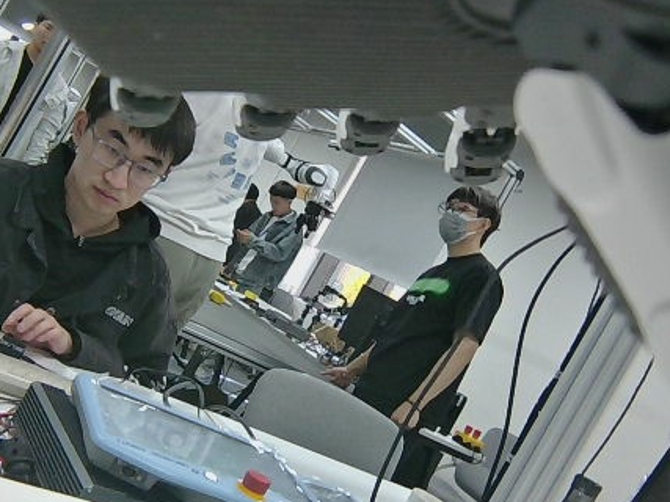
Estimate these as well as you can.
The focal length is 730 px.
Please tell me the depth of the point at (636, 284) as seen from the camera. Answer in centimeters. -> 8.5
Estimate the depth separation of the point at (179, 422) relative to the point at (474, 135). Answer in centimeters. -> 68.6
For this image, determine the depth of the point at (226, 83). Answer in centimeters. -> 10.2
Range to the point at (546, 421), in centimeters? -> 83.3
